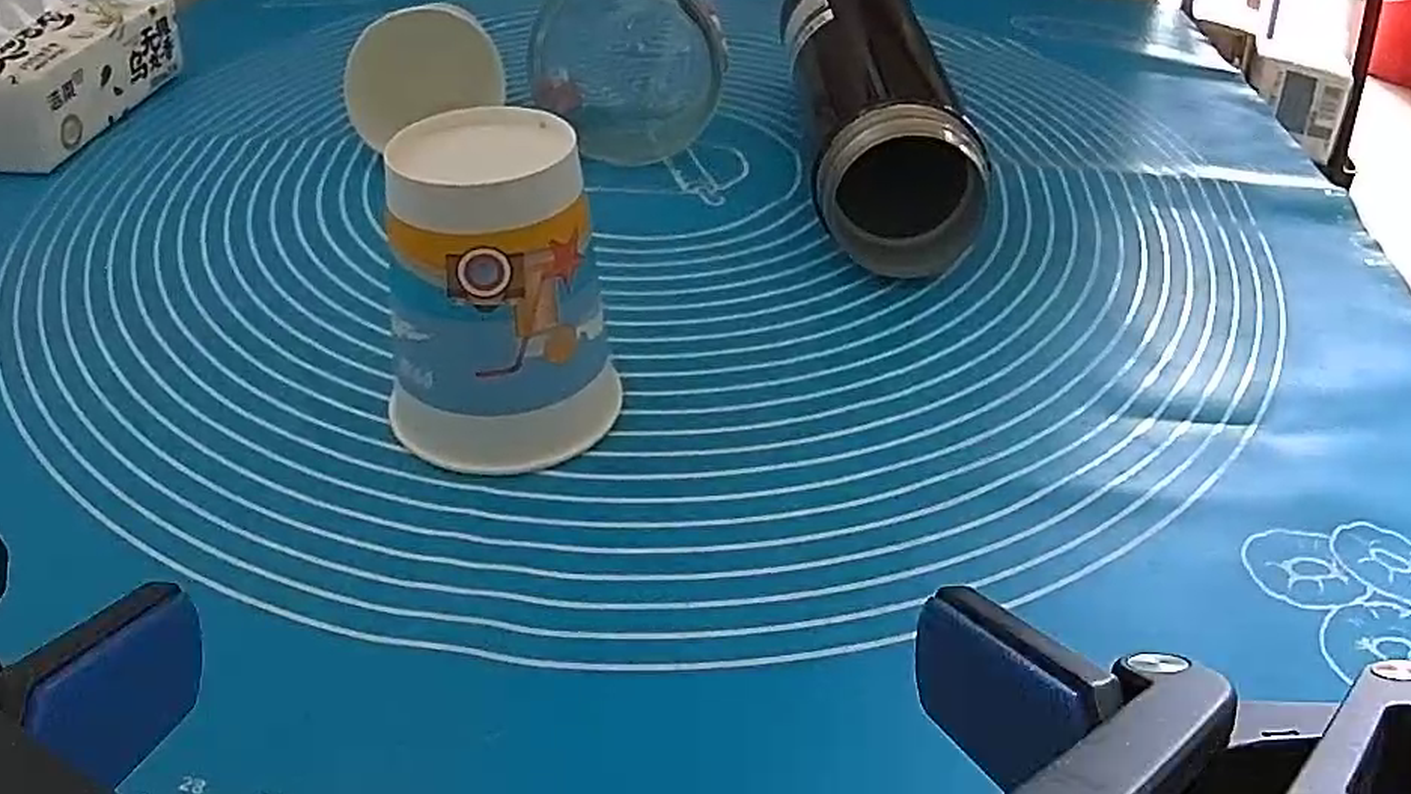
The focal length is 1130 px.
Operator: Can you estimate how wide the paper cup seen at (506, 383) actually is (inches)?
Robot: 2.2 inches
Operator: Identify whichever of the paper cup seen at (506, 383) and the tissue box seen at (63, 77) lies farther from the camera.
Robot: The tissue box
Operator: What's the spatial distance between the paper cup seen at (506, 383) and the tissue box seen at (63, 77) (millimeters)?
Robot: 329 millimeters
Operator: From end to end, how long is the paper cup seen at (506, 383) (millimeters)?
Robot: 101 millimeters
